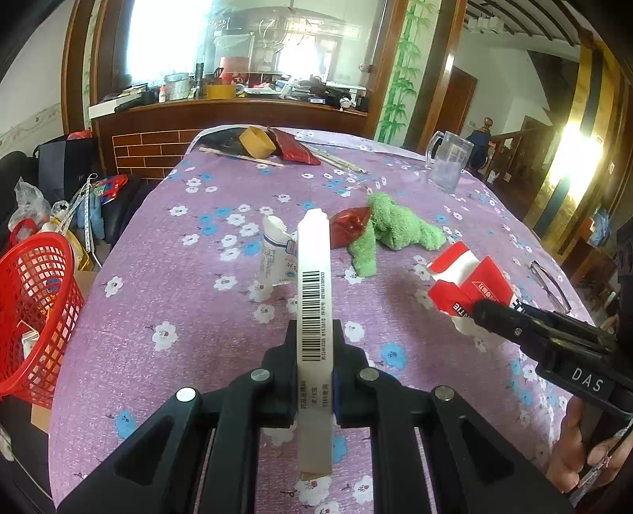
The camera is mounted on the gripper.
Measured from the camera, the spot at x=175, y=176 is 34 centimetres away.
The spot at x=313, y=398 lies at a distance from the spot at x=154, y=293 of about 18 centimetres.
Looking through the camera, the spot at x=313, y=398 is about 8 centimetres away.
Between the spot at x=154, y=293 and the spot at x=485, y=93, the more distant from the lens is the spot at x=485, y=93.
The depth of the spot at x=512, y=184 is 227 centimetres.
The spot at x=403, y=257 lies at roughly 29 centimetres from the camera.
